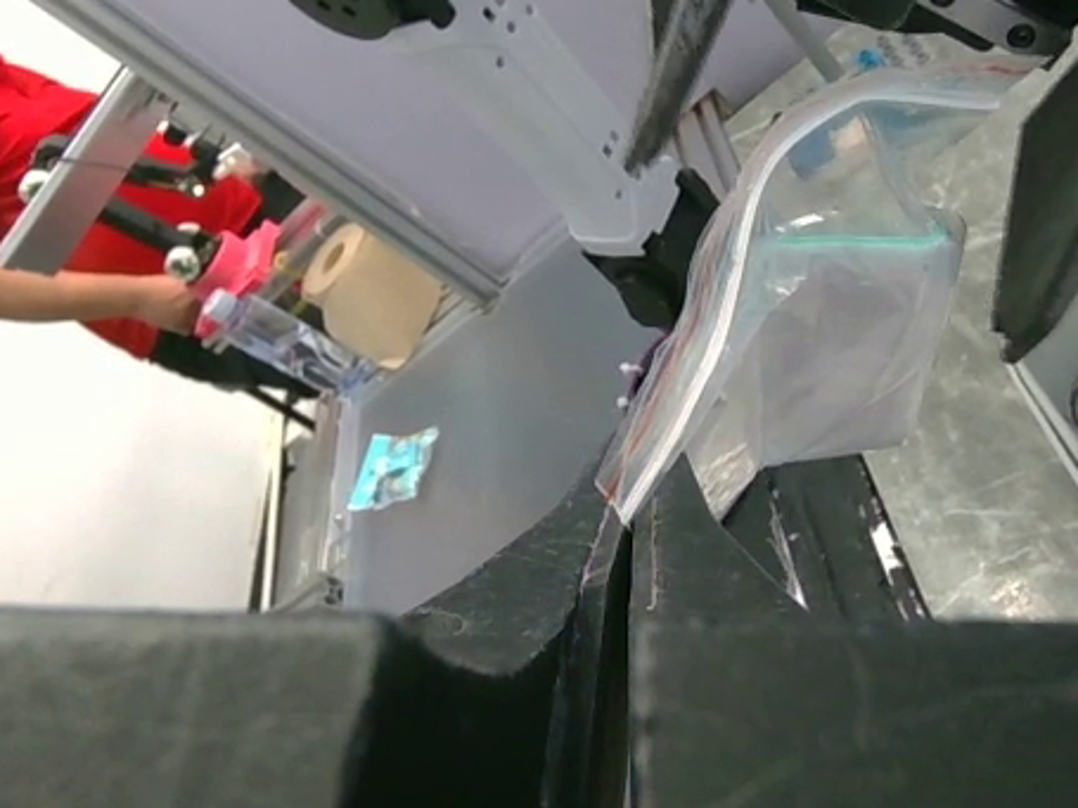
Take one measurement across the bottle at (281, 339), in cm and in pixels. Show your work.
Actual size ≈ 19.1 cm
Edges: (204, 305), (368, 379)
Apparent size = sqrt((368 - 204)^2 + (379 - 305)^2) = 180 px
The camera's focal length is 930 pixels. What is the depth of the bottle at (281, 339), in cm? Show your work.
Depth = focal length * actual size / apparent size = 930 * 19.1 / 180 = 98.7 cm
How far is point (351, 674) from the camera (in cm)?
3.2
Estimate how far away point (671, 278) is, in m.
0.58
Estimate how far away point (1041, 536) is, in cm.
46.7
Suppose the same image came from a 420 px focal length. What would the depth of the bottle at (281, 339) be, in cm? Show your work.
Depth = focal length * actual size / apparent size = 420 * 19.1 / 180 = 44.6 cm
